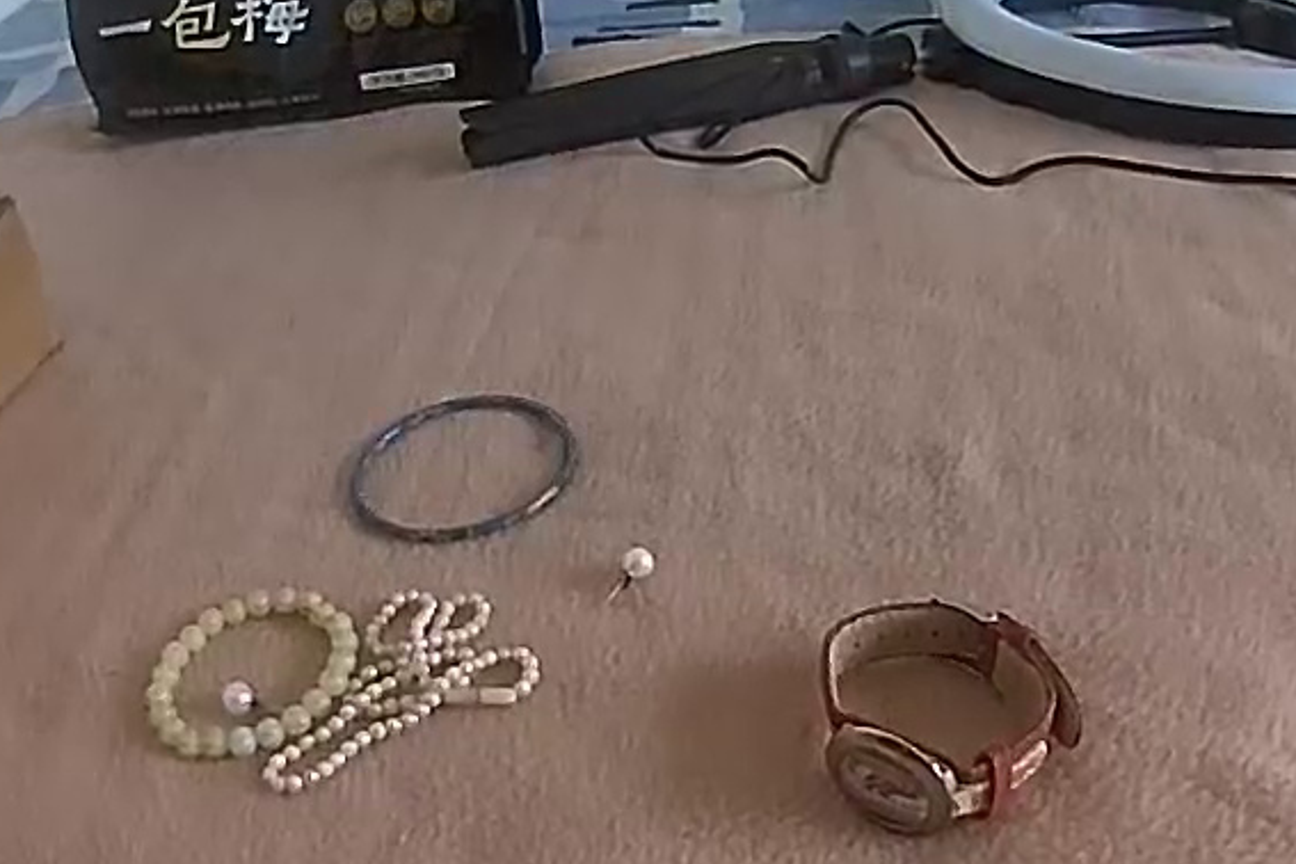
If air were blown at the watch from the photo's middle outward, which way would the watch be pushed, right or left?
right

Measuring x from the photo's centre, increasing to the left, is the watch's horizontal error negative or positive?
negative

